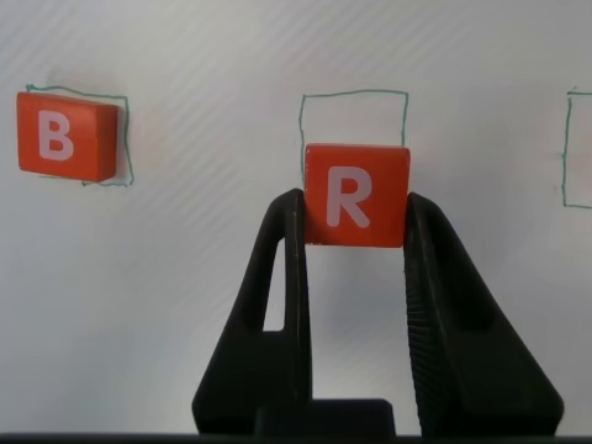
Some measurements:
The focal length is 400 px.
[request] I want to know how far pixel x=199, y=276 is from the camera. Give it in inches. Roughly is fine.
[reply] Around 7 in.
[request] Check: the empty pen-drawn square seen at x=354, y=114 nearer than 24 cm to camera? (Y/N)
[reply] Y
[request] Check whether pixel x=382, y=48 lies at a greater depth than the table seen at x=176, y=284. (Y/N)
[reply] N
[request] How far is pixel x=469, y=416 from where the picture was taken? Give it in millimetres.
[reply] Looks like 63 mm.
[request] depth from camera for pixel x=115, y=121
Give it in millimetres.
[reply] About 162 mm.
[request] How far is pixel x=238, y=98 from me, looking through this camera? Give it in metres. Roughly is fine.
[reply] Depth: 0.16 m.
